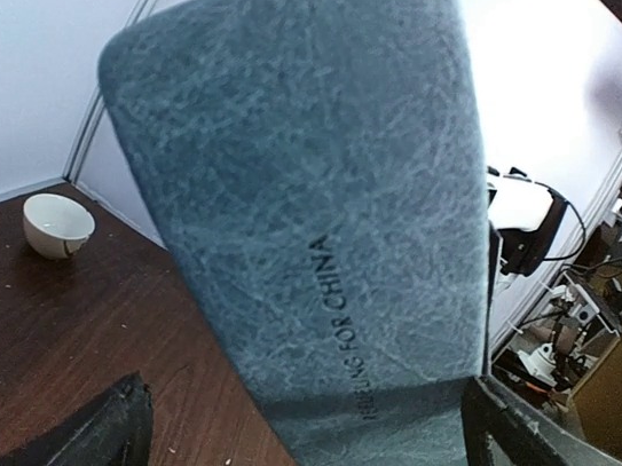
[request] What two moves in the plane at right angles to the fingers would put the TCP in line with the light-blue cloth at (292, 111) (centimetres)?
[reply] Left 0.3 cm, up 7.5 cm.
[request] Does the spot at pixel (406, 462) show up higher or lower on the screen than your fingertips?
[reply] Lower.
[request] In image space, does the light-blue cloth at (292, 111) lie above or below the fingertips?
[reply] Above.
